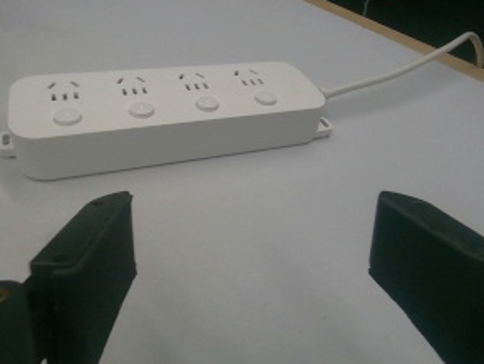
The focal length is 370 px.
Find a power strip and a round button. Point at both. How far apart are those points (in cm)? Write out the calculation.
Power strip: at (113, 119), depth ≈ 21.1 cm
Round button: at (67, 116), depth ≈ 20.5 cm
Gap across the image ≈ 2.4 cm
Depth gap = 21.1 − 20.5 = 0.6 cm
Distance = √(gap across the image² + depth gap²) = √(2.4² + 0.6²) = 2.5 cm
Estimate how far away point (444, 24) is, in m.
1.648
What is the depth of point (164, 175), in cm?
23.0
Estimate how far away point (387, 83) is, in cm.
35.8
